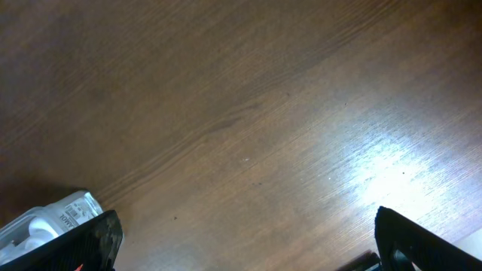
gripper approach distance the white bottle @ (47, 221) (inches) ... 6.2
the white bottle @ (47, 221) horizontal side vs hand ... left
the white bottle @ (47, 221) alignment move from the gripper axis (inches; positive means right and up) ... -9.5, -6.1
